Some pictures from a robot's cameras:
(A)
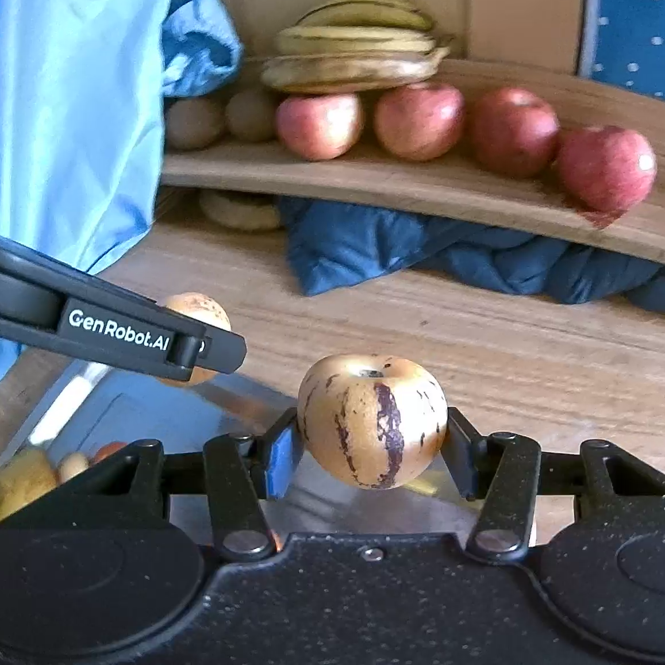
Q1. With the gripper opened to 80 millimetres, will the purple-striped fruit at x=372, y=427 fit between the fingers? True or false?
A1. True.

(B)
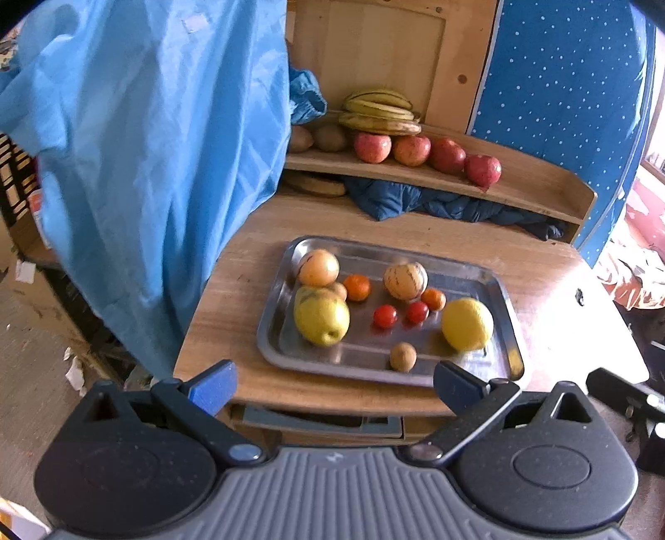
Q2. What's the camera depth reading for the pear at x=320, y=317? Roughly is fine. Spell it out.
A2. Two hundred eighty millimetres.

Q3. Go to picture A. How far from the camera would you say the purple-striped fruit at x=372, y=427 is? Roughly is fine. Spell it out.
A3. One hundred thirteen millimetres.

